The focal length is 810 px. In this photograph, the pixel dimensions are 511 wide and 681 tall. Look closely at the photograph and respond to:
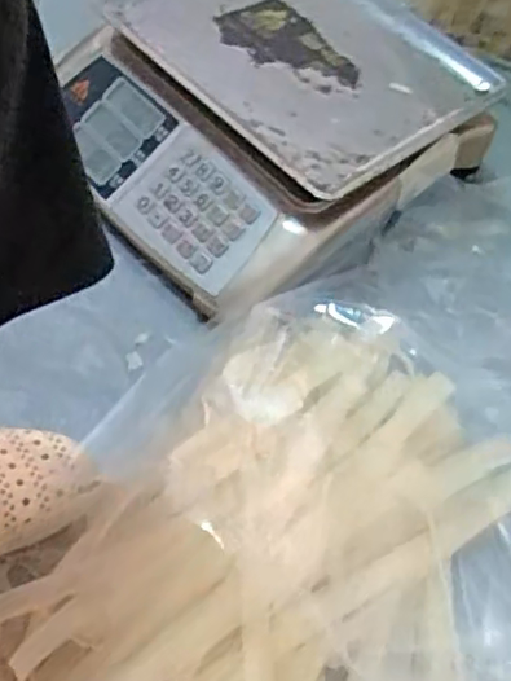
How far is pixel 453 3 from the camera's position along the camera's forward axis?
3.086 ft

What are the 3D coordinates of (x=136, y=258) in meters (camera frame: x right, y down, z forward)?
(-0.109, -0.075, 0.733)

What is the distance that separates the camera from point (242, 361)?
1.820 feet

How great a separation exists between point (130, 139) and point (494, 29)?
0.473 metres

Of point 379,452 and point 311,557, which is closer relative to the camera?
point 311,557

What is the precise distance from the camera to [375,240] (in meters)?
0.738

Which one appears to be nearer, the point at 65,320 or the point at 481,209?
the point at 65,320

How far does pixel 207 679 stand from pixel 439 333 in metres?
0.338

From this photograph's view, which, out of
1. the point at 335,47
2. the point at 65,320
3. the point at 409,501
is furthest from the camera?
the point at 335,47

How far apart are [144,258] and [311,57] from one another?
0.815 ft

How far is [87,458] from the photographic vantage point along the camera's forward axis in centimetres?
58.1

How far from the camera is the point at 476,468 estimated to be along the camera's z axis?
1.959 ft

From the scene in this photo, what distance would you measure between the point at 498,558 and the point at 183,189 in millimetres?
393

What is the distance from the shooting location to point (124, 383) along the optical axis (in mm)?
664

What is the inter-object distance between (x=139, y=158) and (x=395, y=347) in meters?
0.311

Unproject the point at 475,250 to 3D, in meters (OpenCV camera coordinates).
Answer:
(0.205, -0.085, 0.771)

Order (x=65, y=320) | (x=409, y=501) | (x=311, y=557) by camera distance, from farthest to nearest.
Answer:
(x=65, y=320)
(x=409, y=501)
(x=311, y=557)

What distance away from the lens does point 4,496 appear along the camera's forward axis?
22.01 inches

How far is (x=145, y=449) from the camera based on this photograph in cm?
56.1

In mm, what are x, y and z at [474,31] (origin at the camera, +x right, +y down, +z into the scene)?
(252, -358, 951)

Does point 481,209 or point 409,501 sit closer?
point 409,501

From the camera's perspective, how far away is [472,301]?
728mm

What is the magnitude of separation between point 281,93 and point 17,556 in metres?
0.461
